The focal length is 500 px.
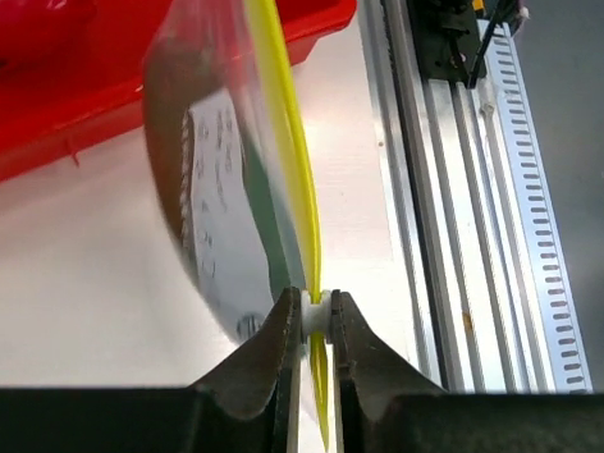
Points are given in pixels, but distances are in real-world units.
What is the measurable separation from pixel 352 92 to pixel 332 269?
158mm

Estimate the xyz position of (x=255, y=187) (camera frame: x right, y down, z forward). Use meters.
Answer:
(-0.015, -0.012, 0.158)

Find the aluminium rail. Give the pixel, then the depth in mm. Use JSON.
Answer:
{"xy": [454, 250], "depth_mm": 417}

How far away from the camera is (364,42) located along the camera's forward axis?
0.453 metres

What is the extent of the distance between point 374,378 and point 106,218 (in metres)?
0.301

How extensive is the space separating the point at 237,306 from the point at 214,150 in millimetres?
55

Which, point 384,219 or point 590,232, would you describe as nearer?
point 384,219

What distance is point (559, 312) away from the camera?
42.6 cm

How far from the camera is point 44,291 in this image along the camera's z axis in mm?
322

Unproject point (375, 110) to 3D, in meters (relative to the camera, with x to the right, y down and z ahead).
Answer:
(0.064, -0.101, 0.435)

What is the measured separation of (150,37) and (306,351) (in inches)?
13.01

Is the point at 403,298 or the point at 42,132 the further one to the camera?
the point at 403,298

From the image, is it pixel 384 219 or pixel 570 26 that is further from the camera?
pixel 570 26

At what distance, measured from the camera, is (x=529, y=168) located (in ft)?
1.520

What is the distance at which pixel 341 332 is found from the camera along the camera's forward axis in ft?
0.370

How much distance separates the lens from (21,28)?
30.2 cm

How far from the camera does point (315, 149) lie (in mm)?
405

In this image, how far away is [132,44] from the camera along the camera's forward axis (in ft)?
1.261
